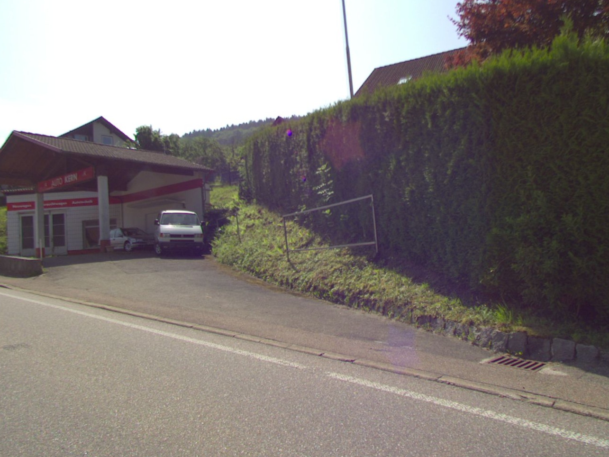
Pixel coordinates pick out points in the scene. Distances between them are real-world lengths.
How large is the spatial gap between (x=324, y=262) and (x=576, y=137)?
6431 millimetres

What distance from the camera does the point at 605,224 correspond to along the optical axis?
5.39 m

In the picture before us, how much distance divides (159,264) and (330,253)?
837 centimetres

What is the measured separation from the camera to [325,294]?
9929mm

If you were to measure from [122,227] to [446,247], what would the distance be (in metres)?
27.2

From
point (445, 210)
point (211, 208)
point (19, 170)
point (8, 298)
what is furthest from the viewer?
point (211, 208)

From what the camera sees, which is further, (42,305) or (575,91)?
(42,305)

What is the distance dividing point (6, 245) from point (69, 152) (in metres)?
15.9

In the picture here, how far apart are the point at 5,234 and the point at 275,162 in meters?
24.5

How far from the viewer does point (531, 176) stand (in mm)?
5886

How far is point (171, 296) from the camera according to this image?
10623 mm

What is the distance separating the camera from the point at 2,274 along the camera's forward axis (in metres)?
16.6

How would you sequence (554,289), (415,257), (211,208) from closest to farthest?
(554,289) < (415,257) < (211,208)

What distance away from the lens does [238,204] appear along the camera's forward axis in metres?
27.2

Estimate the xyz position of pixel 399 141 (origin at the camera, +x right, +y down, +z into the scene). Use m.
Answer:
(1.71, -1.52, 8.48)

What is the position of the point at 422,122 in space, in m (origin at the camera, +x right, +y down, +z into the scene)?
(1.92, -1.69, 7.64)

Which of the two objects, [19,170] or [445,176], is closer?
[445,176]

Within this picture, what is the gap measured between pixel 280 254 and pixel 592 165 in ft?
31.1

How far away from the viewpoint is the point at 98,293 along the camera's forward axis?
445 inches

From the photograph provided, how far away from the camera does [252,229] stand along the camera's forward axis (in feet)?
65.3

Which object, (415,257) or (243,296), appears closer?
(415,257)

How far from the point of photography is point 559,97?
5664 millimetres

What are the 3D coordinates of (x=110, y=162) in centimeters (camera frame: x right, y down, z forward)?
(-876, -291, 2153)
